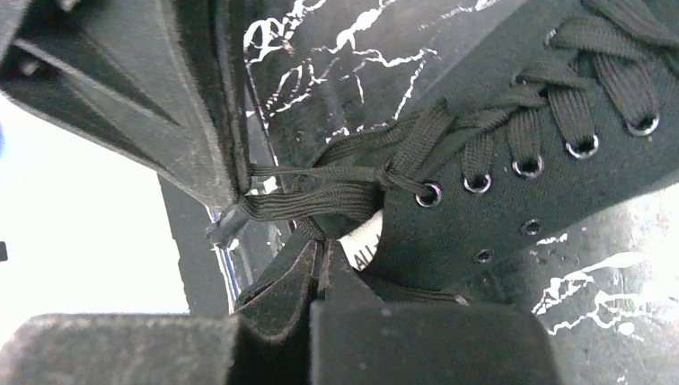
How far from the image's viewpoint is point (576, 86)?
120 millimetres

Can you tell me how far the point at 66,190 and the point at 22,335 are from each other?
48.3 centimetres

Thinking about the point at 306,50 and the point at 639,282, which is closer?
the point at 639,282

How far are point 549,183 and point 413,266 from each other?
0.053 metres

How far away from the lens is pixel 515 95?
0.128 meters

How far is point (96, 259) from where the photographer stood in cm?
39.0

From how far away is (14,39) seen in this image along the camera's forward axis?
0.098m

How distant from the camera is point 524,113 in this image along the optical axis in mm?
125

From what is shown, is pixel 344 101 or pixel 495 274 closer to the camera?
pixel 495 274

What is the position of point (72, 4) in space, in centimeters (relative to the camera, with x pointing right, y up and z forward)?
(-6.7, 4.7, 9.9)

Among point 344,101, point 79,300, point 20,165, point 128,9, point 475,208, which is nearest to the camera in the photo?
point 128,9

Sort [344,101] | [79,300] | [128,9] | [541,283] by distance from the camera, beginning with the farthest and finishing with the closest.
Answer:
[79,300] → [344,101] → [541,283] → [128,9]

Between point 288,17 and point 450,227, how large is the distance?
18.3cm

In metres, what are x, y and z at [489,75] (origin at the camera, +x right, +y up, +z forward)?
(0.057, 0.045, 0.148)

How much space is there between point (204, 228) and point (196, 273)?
1.46 inches

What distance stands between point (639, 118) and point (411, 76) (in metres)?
0.111

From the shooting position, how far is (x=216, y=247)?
11.13 inches

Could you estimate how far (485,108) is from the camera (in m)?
0.134

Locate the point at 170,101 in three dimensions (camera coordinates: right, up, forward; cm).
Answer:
(-5.1, 2.8, 11.9)

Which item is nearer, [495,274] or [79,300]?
[495,274]

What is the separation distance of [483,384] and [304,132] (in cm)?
22.1

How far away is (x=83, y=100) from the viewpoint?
125mm

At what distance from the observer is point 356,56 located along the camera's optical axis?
221 millimetres
